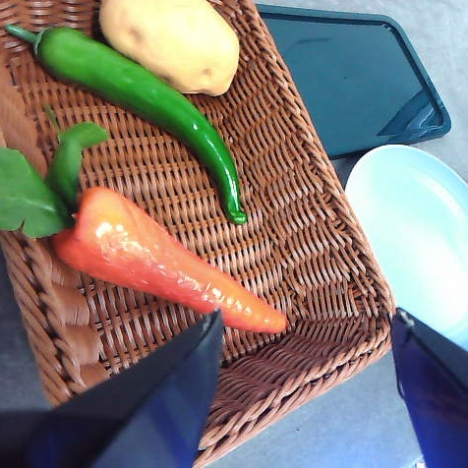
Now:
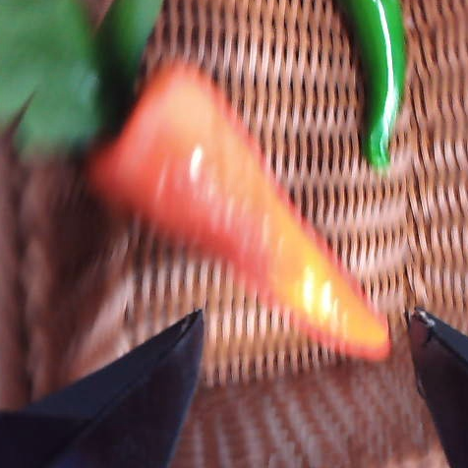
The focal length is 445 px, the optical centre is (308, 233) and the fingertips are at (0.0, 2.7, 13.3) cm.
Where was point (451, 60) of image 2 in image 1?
[260, 150]
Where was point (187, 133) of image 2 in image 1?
[120, 221]
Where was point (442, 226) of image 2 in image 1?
[296, 245]
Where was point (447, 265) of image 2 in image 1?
[309, 268]
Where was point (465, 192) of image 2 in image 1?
[299, 219]
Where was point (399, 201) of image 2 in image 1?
[264, 240]
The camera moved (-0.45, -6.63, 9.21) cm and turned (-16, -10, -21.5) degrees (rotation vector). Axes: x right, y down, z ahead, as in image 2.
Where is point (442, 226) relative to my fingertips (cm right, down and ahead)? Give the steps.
Same point in image 1: (296, 245)
Lens distortion: small
Without the rotation = (296, 245) rotated by (16, 10, 21.5) degrees = (394, 130)
Parallax in y = 130 - 226 = -96 px
Pixels from centre = 130 - 233 = -103 px
Depth = (focal length · move down - pixels from centre · move ahead) / parallax = (445 · (-6.63) - (-103) · 9.21) / (-96) = (-2950.35 - (-948.63)) / (-96) = -2001.72 / (-96) = 20.9 cm
Right of the camera = (x - centre x) · depth / focal length = (442 - 308) · 20.9 / 445 = 6.3 cm
Down from the camera = (y - centre y) · depth / focal length = (226 - 233) · 20.9 / 445 = -0.3 cm
Offset = (right, down, depth) - fingertips = (6.3, -0.3, 20.9) - (0.0, 2.7, 13.3) = (6.3, -3.0, 7.6) cm
Between the fingers? no
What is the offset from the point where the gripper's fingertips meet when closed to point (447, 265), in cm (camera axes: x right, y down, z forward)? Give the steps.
Same point in image 1: (309, 268)
Lens distortion: small
Without the rotation = (309, 268) rotated by (16, 10, 21.5) degrees = (397, 157)
Parallax in y = 157 - 265 = -108 px
Pixels from centre = 157 - 233 = -76 px
Depth = (focal length · move down - pixels from centre · move ahead) / parallax = (445 · (-6.63) - (-76) · 9.21) / (-108) = (-2950.35 - (-699.96)) / (-108) = -2250.39 / (-108) = 20.8 cm
Right of the camera = (x - centre x) · depth / focal length = (447 - 308) · 20.8 / 445 = 6.5 cm
Down from the camera = (y - centre y) · depth / focal length = (265 - 233) · 20.8 / 445 = 1.5 cm
Offset = (right, down, depth) - fingertips = (6.5, 1.5, 20.8) - (0.0, 2.7, 13.3) = (6.5, -1.2, 7.5) cm
Between the fingers? no
